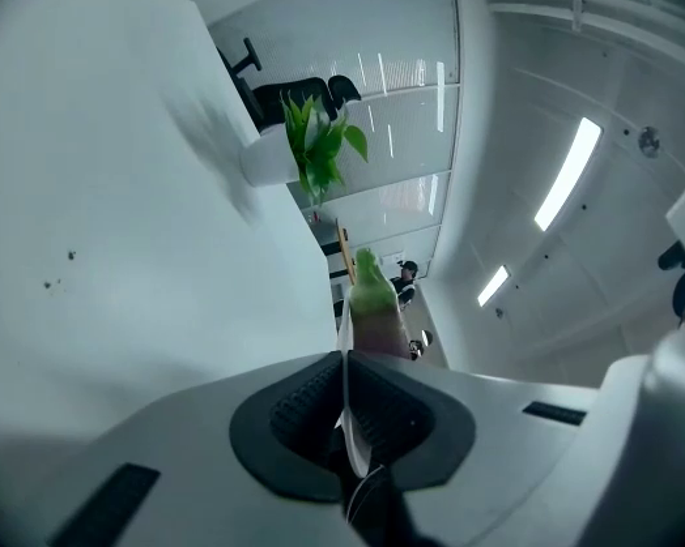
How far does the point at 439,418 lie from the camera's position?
5.2 centimetres

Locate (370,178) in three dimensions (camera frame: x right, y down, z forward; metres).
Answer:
(0.353, -1.182, 2.261)

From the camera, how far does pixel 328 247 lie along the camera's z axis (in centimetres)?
269.8

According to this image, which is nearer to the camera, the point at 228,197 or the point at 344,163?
the point at 228,197

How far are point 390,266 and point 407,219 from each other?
51.25 inches

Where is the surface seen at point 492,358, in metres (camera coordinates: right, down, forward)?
(3.030, 1.792, 3.346)

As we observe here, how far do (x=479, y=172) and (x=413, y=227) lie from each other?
4.406ft

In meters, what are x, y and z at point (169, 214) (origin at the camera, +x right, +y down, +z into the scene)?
(-0.164, -0.052, 0.145)

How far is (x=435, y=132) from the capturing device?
5.921 feet

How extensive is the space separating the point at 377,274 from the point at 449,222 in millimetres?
3673

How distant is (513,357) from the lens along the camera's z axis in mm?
3004

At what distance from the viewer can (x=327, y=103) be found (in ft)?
3.356

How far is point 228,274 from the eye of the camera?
223mm

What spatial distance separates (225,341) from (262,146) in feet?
0.959

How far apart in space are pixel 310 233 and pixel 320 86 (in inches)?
46.27

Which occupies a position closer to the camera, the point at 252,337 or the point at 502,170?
the point at 252,337

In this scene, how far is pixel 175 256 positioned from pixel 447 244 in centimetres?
428.0

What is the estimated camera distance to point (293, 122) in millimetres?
260

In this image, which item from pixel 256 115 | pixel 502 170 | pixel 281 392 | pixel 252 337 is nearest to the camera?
pixel 281 392

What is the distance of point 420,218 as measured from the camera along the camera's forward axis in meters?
3.016

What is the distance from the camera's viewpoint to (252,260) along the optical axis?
28.7cm

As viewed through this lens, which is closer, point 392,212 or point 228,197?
point 228,197

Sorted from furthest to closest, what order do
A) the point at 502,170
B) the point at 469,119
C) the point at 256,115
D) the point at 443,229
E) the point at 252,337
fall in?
the point at 443,229, the point at 502,170, the point at 469,119, the point at 256,115, the point at 252,337
